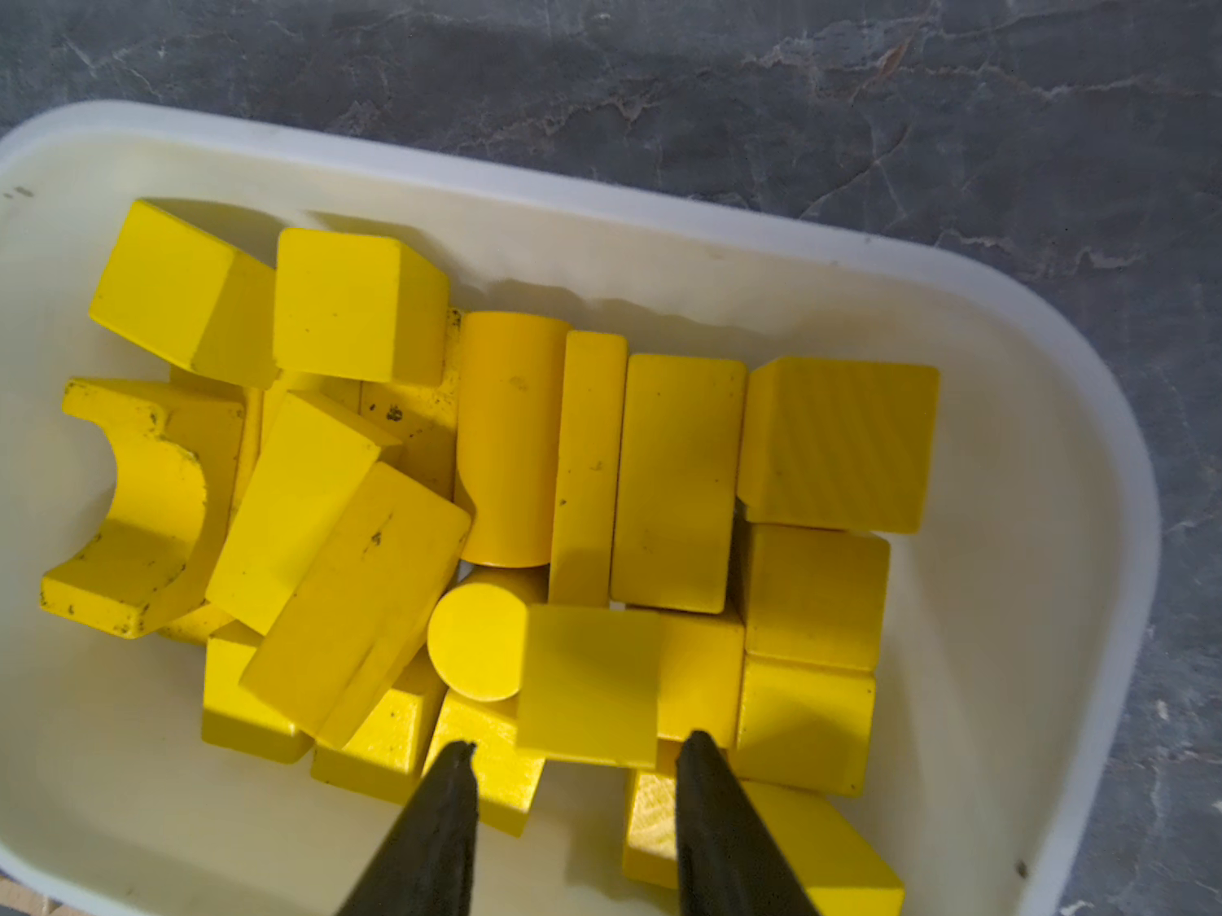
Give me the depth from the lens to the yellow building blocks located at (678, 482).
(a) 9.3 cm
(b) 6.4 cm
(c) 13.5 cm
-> c
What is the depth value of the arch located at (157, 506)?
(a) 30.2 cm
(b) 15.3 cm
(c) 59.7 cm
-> b
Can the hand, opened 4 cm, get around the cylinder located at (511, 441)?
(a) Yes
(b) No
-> a
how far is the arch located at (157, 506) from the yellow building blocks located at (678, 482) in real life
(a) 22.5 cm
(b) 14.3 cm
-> b
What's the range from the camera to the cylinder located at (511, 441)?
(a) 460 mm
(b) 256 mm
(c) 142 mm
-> c
